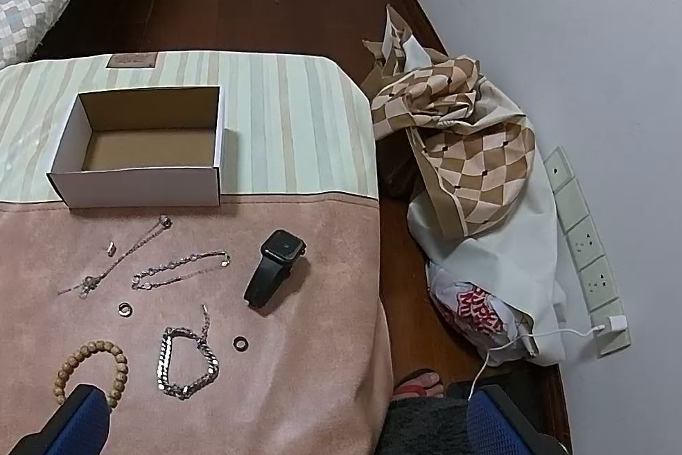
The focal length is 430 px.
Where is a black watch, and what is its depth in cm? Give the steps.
Position in the image: (281, 250)
Opposite edges: (247, 302), (292, 234)
Apparent span = √((292 - 247)² + (302 - 234)²) = 82 px
Physical span ≈ 7.7 cm
Distance = focal length × physical span / apparent span = 430 × 7.7 / 82 = 40.4 cm
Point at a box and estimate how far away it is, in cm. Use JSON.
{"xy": [131, 146], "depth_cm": 48.5}
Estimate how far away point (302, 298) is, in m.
0.428
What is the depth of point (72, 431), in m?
0.084
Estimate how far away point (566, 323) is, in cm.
76.9
